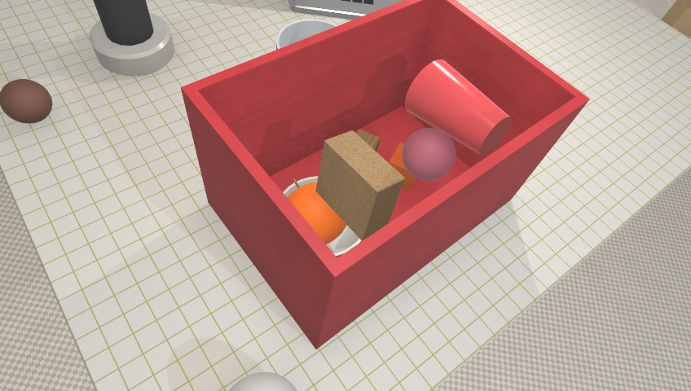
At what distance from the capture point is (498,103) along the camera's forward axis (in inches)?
19.09

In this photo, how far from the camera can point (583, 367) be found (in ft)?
4.057

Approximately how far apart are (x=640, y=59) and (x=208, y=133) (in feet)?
2.451

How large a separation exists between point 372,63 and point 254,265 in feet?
0.825

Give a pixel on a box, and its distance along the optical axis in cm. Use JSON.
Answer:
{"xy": [358, 183], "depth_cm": 37.0}

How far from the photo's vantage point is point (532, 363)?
1225 millimetres

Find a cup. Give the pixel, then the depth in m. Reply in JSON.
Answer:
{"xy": [456, 107], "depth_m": 0.437}

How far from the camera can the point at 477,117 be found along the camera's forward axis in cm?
42.8

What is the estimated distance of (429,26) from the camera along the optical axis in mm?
510

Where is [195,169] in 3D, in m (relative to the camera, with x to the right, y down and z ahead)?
(-0.174, -0.030, 0.519)

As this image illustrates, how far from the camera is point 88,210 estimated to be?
1.553 feet

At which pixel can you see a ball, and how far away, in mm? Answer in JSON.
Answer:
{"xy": [25, 101], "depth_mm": 492}

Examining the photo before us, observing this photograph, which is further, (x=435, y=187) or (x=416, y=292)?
(x=435, y=187)

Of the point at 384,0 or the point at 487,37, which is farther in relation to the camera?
the point at 384,0

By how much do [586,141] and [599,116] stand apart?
0.063 metres

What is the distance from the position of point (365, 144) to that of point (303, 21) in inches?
9.40

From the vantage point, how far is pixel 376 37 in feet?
1.515

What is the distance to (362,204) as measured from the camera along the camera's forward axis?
0.377m

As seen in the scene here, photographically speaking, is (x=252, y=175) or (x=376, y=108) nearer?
(x=252, y=175)

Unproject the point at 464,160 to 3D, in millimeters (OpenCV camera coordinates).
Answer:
(151, -45, 570)
